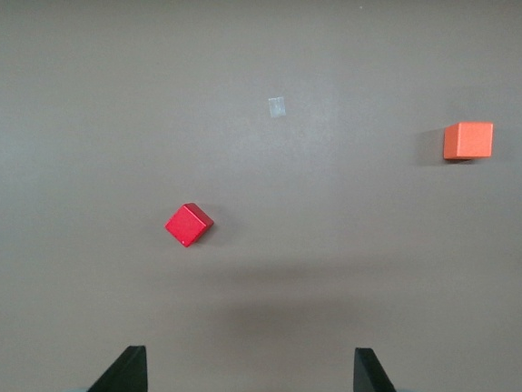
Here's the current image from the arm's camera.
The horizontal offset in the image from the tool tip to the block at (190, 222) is 4.6 inches to the left.
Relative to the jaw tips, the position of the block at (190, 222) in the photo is higher.
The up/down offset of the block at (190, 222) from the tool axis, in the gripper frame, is 1.2 inches up.
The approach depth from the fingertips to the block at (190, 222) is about 14.4 inches.
